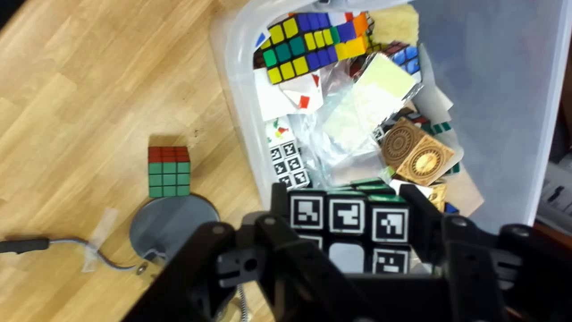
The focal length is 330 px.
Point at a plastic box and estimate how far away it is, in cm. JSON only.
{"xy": [495, 40], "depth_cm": 35.7}
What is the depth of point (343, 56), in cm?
35.4
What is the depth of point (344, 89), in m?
0.419
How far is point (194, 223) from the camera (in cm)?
56.3
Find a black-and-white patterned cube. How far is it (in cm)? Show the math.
Pixel: (390, 260)
Opposite edges: (372, 260), (409, 260)
Span in the image = 409 - 372 = 37 px
Physical span ≈ 1.6 cm
Distance = focal length · physical span / span in the image = 330 · 1.6 / 37 = 14.3 cm
